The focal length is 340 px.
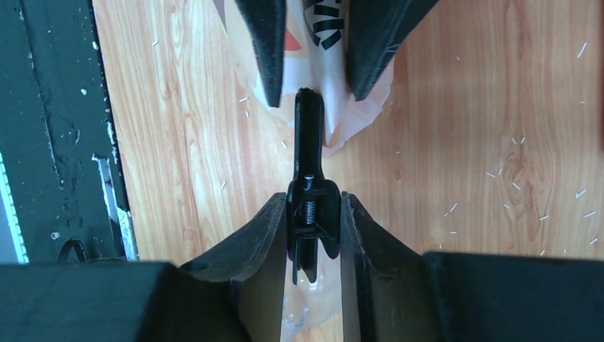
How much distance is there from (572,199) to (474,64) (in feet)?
0.482

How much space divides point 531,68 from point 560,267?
11.96 inches

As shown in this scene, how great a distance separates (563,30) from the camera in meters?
0.262

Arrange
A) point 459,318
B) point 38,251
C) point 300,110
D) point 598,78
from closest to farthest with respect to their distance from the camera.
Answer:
point 459,318 → point 300,110 → point 598,78 → point 38,251

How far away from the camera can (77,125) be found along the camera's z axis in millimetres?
326

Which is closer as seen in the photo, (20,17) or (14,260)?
(20,17)

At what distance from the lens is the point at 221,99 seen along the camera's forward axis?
307 millimetres

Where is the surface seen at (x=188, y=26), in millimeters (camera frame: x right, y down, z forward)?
(-99, -127, 297)

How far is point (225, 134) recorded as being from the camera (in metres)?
0.313

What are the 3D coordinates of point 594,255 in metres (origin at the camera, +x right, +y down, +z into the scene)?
(0.261, 0.076, 0.295)

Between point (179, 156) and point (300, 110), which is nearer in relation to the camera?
point (300, 110)

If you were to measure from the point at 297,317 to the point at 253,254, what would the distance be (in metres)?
0.286

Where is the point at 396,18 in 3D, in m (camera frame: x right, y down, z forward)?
(0.029, -0.046, 0.101)

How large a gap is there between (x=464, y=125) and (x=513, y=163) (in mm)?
54

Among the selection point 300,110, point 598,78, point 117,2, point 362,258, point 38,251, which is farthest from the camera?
point 38,251

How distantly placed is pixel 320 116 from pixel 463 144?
0.657 ft

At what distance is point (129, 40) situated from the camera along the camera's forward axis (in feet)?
1.003

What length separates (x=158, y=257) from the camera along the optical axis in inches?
13.70

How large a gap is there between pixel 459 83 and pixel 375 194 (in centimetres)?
11.8

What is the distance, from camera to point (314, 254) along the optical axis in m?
0.154

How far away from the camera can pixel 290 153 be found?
0.309 metres

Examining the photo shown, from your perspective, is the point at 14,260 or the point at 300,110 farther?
the point at 14,260

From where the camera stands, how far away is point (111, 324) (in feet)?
0.103
